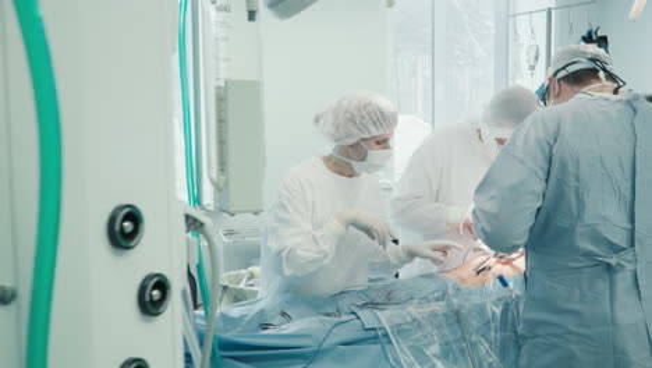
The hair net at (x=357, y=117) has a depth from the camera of 10.1 ft.
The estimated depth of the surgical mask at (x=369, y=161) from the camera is 10.3 ft.
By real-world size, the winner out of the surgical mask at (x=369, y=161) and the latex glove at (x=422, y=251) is the latex glove.
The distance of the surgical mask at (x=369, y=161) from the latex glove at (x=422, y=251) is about 1.1 ft.
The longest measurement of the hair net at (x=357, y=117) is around 0.9 ft.
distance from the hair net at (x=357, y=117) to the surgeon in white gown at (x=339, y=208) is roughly 1.0 ft
